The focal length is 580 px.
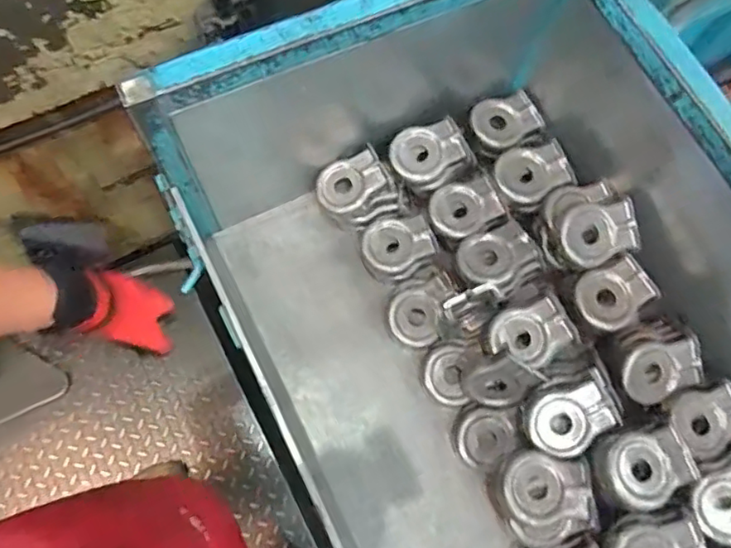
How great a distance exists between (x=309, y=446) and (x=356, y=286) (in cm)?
26.7

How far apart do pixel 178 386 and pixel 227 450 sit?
171 millimetres

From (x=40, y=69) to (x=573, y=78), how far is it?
31.87 inches

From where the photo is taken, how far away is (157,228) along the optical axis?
3.871 feet

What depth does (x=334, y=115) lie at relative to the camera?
857mm

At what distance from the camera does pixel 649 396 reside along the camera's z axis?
860 millimetres

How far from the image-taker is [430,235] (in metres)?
0.969

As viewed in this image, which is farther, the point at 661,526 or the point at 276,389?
the point at 276,389

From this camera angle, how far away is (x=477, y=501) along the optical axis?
878 millimetres

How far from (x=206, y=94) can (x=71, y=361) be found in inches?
30.48

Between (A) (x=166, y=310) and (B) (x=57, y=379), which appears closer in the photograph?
(A) (x=166, y=310)

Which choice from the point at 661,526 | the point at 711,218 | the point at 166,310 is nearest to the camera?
the point at 166,310

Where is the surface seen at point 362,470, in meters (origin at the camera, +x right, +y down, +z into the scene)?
(-0.005, 0.304, 0.898)

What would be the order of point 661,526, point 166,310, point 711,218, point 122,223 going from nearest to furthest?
1. point 166,310
2. point 661,526
3. point 711,218
4. point 122,223

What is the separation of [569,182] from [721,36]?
88.9cm

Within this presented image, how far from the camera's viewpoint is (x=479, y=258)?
915 millimetres

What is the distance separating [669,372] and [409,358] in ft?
1.266

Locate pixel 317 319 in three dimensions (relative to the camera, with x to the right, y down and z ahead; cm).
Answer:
(-7.9, 7.4, 95.8)

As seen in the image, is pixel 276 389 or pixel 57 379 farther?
pixel 57 379

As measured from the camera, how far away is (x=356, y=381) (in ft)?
3.068

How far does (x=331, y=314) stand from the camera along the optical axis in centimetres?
96.2

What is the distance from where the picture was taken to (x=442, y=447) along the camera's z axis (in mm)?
906

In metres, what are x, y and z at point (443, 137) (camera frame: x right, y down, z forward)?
(0.126, -0.223, 0.945)
